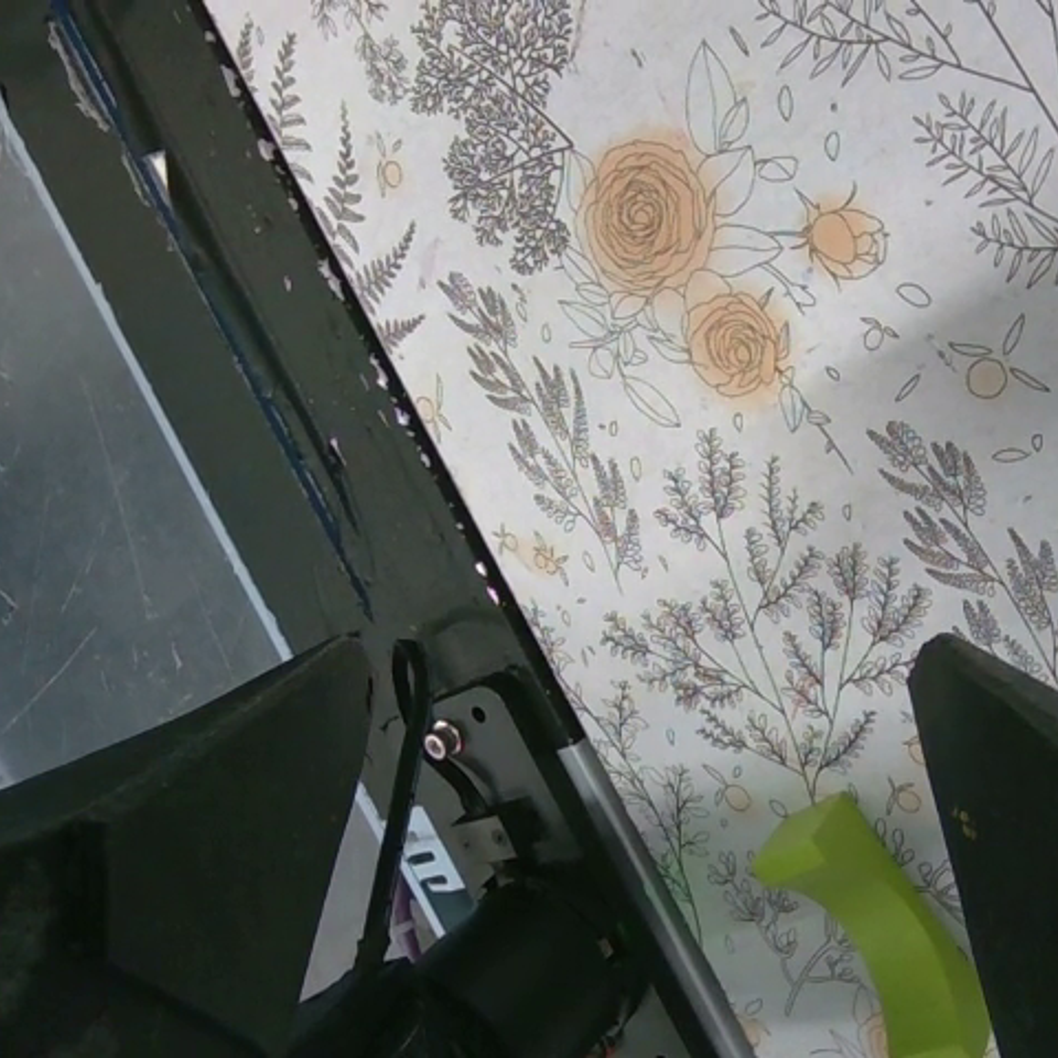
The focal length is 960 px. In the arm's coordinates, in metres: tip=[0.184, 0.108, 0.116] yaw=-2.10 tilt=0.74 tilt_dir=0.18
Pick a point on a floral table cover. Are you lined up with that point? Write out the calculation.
Floral table cover: at (931, 318)
Where the gripper would land, going straight down: (879, 482)
Error right in the image ≈ 0.009 m
Error up in the image ≈ 0.041 m
Image right, in the arm's axes = (cos(yaw), sin(yaw)) = (cos(-2.10), sin(-2.10)) = (-0.505, -0.863)
Image up, in the arm's axes = (-sin(yaw), cos(yaw)) = (0.863, -0.505)
Move = error right × image right + error up × image up = 0.009 × (-0.505, -0.863) + 0.041 × (0.863, -0.505) = (0.031, -0.028) m
Goal = tip + move = (0.184, 0.108) + (0.031, -0.028) = (0.215, 0.080) m
Length of the move = √(0.031² + (-0.028)²) = 0.042 m
Lined up (within 0.02 m)? 0.042 ≥ 0.02, so no
